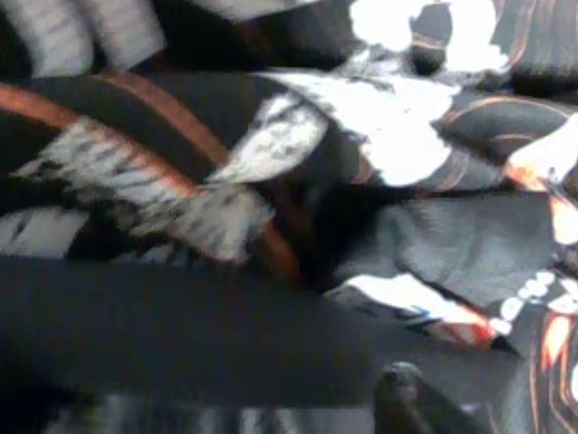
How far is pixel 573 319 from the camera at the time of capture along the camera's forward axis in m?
0.176

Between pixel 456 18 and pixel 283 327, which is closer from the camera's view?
pixel 283 327

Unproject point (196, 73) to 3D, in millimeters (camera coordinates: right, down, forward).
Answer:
(-13, -20, 84)

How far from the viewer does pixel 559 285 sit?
0.163m

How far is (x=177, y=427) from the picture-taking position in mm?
106

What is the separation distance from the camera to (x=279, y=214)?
111 millimetres

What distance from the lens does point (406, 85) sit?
4.27 inches

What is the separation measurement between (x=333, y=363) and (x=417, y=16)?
68mm

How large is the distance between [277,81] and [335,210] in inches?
1.35

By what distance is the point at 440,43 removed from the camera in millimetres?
128

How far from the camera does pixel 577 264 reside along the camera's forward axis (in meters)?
0.185

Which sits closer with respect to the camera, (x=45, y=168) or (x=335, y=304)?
(x=45, y=168)

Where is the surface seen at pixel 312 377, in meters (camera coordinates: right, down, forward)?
(0.003, 0.026, 0.104)

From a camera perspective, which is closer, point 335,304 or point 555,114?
point 335,304

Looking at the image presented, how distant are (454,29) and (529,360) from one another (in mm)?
99

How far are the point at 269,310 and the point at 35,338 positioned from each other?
0.038m

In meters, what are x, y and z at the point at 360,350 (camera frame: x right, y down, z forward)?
(0.012, 0.023, 0.112)

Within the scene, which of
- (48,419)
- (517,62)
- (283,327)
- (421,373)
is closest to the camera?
(48,419)

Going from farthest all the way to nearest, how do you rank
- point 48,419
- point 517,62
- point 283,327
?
point 517,62, point 283,327, point 48,419

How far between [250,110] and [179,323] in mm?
31

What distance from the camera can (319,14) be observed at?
0.095 metres

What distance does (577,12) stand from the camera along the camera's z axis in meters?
0.160

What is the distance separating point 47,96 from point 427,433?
5.8 cm
